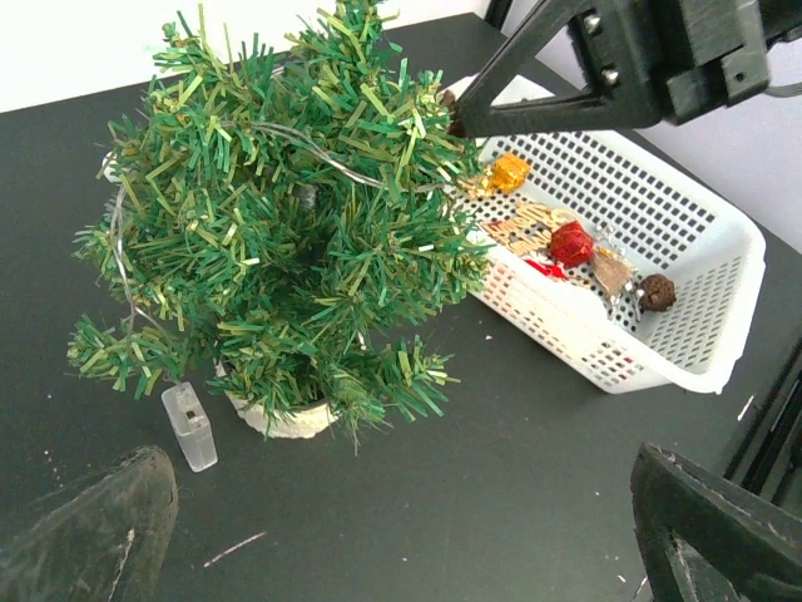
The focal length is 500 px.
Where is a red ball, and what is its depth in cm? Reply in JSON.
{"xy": [572, 242], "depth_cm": 53.0}
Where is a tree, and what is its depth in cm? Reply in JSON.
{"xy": [282, 213], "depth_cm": 22.9}
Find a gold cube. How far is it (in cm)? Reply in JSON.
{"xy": [506, 172], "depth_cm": 57.0}
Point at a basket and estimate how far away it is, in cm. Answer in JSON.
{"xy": [702, 238], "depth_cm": 51.5}
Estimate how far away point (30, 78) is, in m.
0.483
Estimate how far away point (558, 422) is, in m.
0.438
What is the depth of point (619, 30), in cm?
17.7
